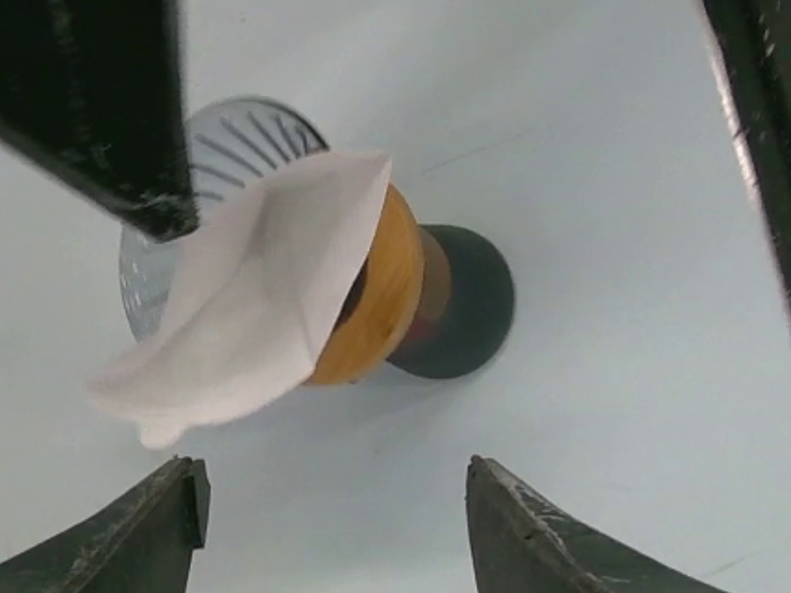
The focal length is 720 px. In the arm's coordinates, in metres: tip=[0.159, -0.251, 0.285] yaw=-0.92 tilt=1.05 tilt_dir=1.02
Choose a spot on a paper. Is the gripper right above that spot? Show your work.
Paper: pixel (268, 268)
Going straight down, the gripper lands at: (613, 447)
Offset right in the image ≈ -0.066 m
Offset up in the image ≈ 0.064 m
Image right, in the arm's axes = (cos(yaw), sin(yaw)) = (cos(-0.92), sin(-0.92)) = (0.606, -0.796)
Image up, in the arm's axes = (-sin(yaw), cos(yaw)) = (0.796, 0.606)
Move = offset right × image right + offset up × image up = -0.066 × (0.606, -0.796) + 0.064 × (0.796, 0.606) = (0.011, 0.091) m
Target = tip + move = (0.159, -0.251) + (0.011, 0.091) = (0.170, -0.160) m
Length of the move = √(0.011² + 0.091²) = 0.092 m
Lined up (within 0.02 m)? 0.092 ≥ 0.02, so no
